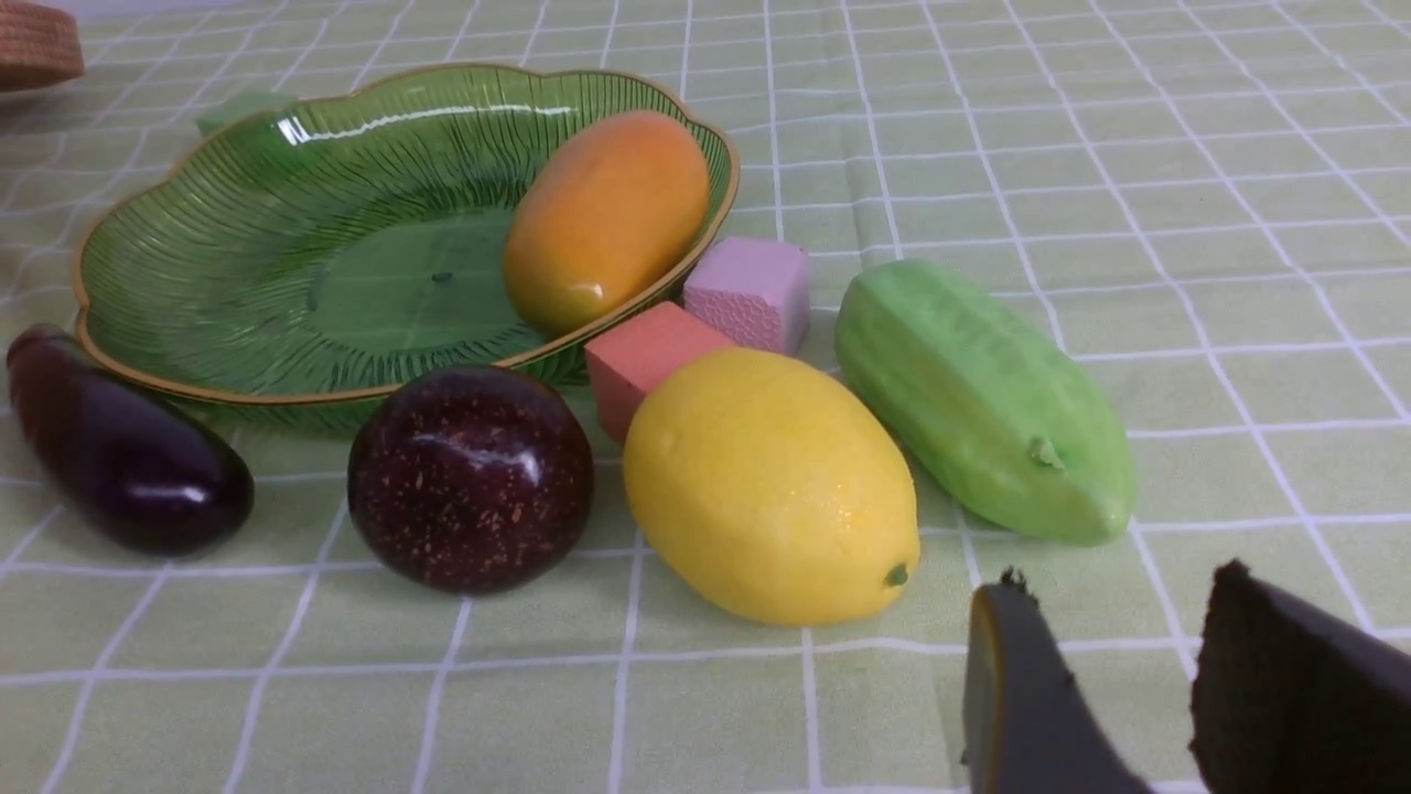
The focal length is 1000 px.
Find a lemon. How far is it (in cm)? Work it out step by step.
Pixel: (773, 484)
Opposite edges: (661, 380), (888, 607)
Apparent size = √((888 - 661)² + (607 - 380)²) = 321 px
Physical size ≈ 8.8 cm
Depth = focal length × physical size / apparent size = 1000 × 8.8 / 321 = 27.4 cm
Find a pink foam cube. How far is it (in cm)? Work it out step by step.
Pixel: (751, 292)
Opposite edges: (689, 276), (809, 304)
Apparent size = √((809 - 689)² + (304 - 276)²) = 123 px
Physical size ≈ 4.7 cm
Depth = focal length × physical size / apparent size = 1000 × 4.7 / 123 = 38.2 cm
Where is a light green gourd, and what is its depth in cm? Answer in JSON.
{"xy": [980, 398], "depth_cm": 28.9}
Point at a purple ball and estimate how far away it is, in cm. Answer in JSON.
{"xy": [467, 473], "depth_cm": 27.0}
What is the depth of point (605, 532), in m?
0.315
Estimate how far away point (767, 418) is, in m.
0.263
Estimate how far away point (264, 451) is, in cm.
35.3
